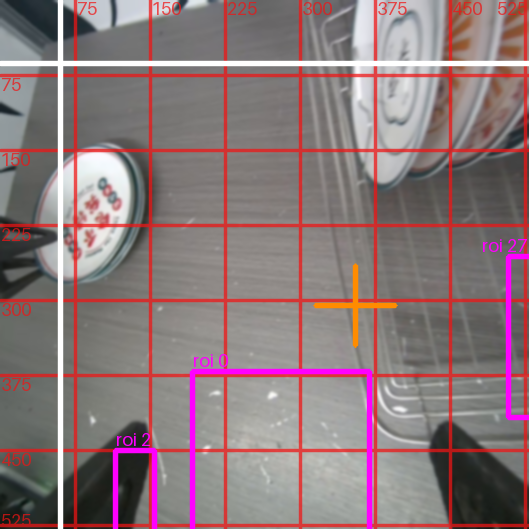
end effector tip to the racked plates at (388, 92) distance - 0.272 m.
